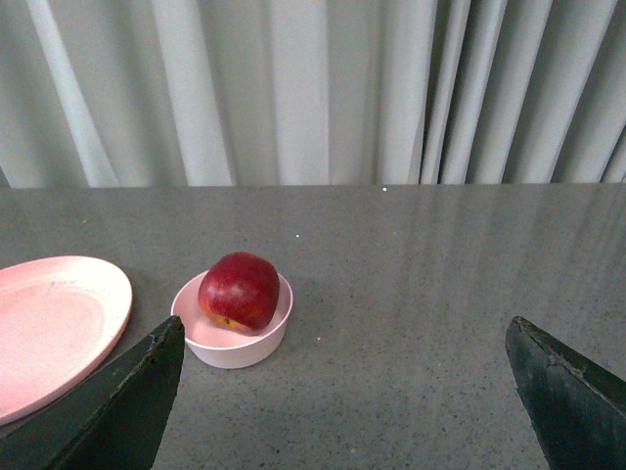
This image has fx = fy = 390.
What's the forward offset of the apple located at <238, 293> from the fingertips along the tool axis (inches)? 8.5 in
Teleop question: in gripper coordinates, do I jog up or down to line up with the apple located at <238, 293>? down
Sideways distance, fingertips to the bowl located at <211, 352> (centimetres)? 9.9 cm left
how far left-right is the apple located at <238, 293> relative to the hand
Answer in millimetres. 79 mm left
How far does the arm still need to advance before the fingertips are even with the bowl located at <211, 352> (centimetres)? 17.5 cm
